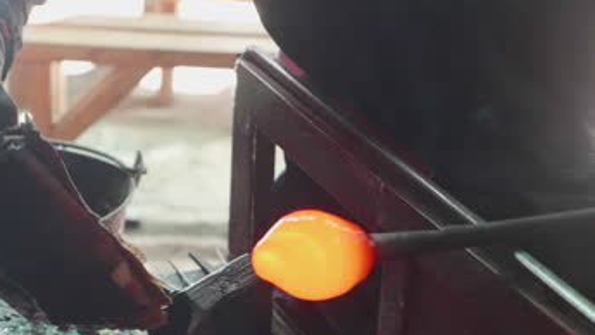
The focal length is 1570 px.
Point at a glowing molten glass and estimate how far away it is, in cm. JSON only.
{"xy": [314, 256], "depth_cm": 107.6}
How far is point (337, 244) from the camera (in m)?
1.074
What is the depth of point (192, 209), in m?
2.448
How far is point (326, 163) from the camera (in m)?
1.364
